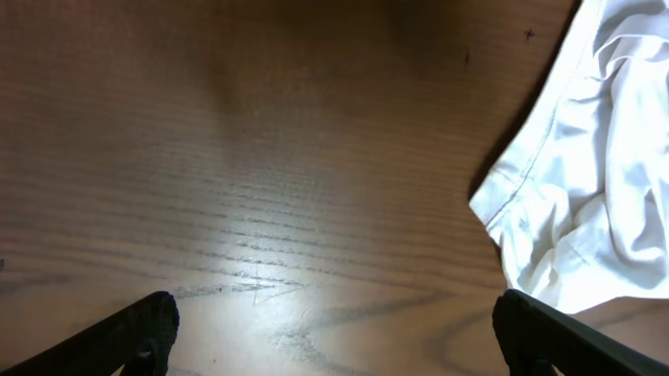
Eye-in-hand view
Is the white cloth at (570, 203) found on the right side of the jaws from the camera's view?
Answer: Yes
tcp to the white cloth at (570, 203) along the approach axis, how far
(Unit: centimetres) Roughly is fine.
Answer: Around 11 cm
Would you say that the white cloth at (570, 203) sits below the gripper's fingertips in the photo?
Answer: No
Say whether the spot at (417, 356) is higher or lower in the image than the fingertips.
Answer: Lower
